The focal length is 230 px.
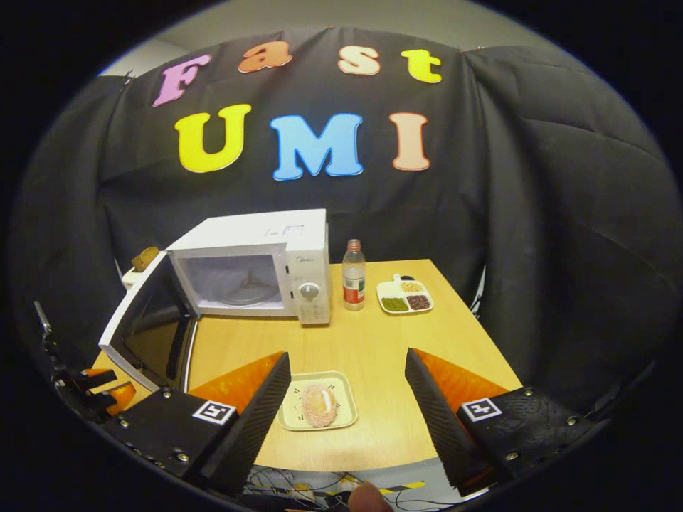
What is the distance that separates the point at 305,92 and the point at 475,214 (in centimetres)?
91.4

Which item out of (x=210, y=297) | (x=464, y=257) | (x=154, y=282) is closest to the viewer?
(x=154, y=282)

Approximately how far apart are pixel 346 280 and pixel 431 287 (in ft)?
0.992

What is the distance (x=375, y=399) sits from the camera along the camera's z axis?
0.351m

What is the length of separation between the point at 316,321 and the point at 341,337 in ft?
0.253

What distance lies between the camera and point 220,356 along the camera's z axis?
0.443 m

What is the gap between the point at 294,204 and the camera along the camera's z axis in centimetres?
83.9

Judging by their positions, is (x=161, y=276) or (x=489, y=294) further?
(x=489, y=294)

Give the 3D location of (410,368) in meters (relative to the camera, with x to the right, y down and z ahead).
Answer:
(0.045, 0.084, 0.128)

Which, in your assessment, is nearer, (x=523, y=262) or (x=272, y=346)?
(x=272, y=346)

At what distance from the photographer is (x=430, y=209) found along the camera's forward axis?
86.7 centimetres

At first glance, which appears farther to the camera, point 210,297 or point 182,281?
point 210,297

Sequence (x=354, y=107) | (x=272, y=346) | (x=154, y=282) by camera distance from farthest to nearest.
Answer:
(x=354, y=107) > (x=272, y=346) > (x=154, y=282)

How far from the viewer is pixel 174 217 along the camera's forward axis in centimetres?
76.4

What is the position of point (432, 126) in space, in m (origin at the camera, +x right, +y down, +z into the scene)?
(0.376, -0.617, 0.747)

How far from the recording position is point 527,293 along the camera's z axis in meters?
0.594

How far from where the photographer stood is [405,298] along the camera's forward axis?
2.045 feet

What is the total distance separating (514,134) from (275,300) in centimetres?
110.2

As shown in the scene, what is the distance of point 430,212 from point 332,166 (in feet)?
1.462

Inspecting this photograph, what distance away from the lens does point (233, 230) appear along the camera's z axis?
0.576m

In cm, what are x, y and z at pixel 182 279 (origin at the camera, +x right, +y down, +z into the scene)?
(-41.8, 6.6, 48.9)

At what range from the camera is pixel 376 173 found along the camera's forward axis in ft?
2.664

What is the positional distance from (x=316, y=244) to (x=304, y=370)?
311 mm
